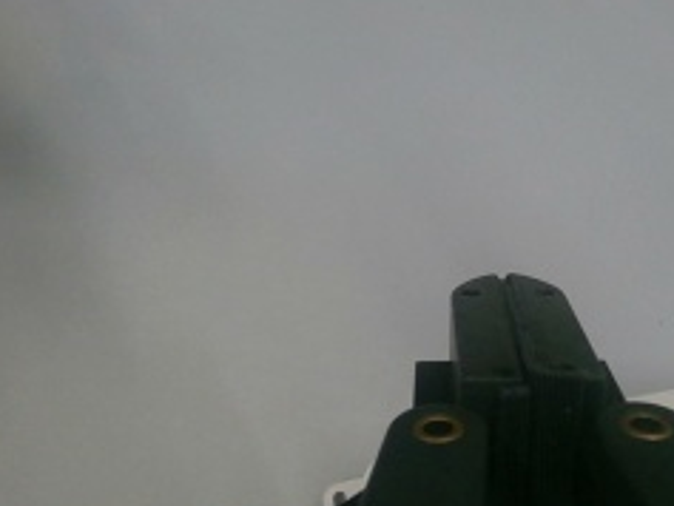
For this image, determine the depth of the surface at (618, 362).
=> Roughly 21.4 cm from the viewpoint.
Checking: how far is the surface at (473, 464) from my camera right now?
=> Looks like 6.2 cm.
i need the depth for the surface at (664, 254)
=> Close to 23.8 cm.
